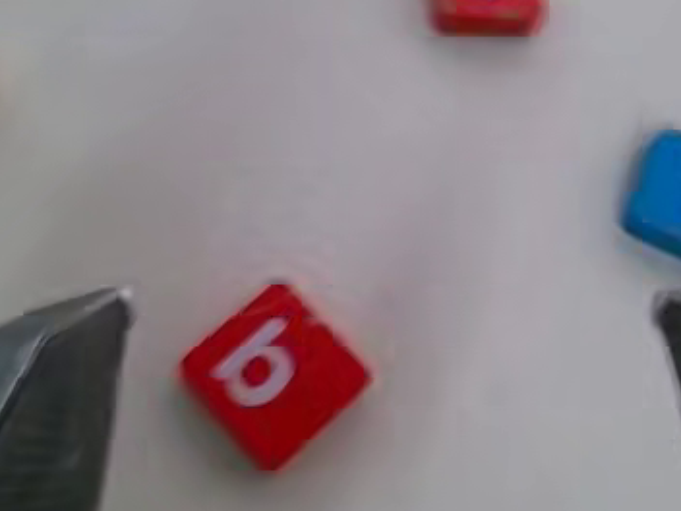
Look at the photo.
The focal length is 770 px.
Query: Before the grasp: does the red block at (275, 374) fit within a 0.052 m grip aperture?
Result: yes
